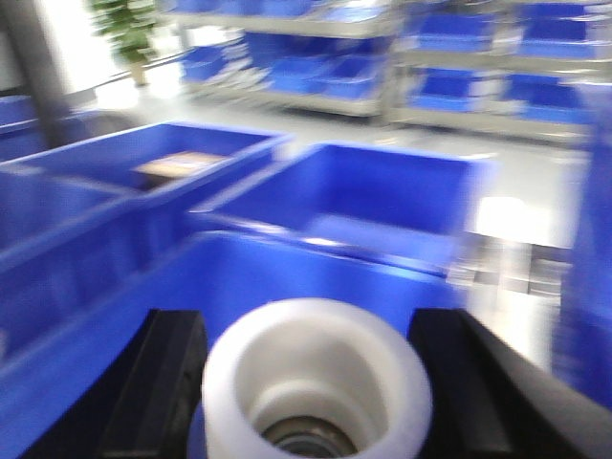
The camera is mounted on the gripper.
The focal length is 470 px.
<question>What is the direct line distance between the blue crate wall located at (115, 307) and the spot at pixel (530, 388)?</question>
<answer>My estimate is 0.417m.</answer>
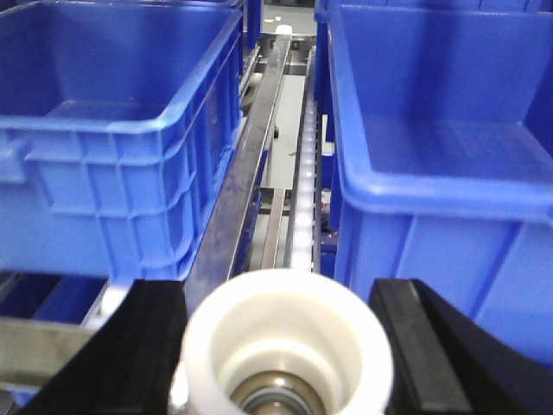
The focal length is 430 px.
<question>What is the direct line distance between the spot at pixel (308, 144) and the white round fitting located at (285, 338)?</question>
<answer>My estimate is 0.538m.</answer>
